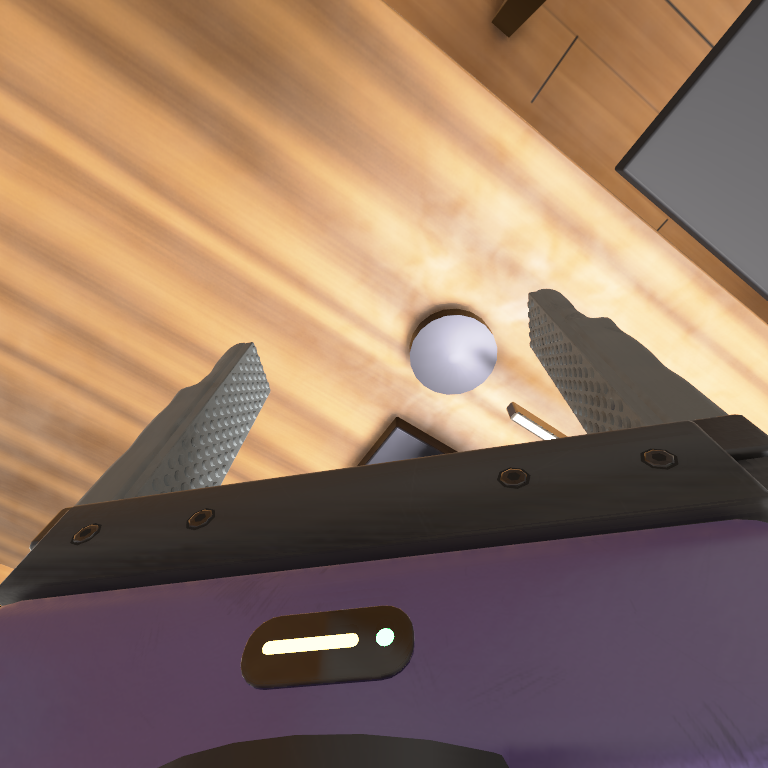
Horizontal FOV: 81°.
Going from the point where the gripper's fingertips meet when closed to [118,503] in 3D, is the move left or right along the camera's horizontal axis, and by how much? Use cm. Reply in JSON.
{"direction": "left", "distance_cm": 5.1}

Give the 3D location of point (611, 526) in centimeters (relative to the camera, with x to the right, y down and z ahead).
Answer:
(2.9, 1.8, 5.8)

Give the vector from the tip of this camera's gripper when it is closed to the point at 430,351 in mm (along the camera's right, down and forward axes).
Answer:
(33, -9, 161)

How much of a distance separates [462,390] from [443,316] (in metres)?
0.065

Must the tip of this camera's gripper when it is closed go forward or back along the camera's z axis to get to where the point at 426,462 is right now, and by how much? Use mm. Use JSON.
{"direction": "back", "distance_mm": 110}

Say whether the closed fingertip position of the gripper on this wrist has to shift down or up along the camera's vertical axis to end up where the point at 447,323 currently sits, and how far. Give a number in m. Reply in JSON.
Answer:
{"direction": "up", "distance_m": 0.029}

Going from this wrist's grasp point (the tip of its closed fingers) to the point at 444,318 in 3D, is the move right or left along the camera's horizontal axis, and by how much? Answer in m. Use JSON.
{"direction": "right", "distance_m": 0.042}

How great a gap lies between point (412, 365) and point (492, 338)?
6.4 cm

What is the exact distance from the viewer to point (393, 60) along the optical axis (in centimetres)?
27.6

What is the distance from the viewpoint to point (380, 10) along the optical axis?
0.869ft

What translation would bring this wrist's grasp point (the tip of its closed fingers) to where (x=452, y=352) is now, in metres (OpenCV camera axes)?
(0.049, -0.008, 0.159)

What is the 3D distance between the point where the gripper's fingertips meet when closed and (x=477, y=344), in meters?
0.172

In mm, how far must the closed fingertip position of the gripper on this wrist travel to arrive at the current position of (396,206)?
169

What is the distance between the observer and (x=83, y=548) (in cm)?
7.3

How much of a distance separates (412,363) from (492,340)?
64 mm

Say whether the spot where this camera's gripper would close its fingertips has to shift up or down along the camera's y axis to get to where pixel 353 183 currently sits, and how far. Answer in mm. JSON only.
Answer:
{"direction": "up", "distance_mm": 121}

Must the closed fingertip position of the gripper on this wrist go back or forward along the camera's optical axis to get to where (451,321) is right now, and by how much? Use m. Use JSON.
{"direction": "forward", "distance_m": 0.151}

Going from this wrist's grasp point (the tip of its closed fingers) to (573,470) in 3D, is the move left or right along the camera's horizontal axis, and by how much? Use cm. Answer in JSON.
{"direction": "right", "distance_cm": 2.5}

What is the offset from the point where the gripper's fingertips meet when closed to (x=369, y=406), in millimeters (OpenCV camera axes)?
(-16, 36, 205)

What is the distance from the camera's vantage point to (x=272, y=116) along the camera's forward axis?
0.291 metres
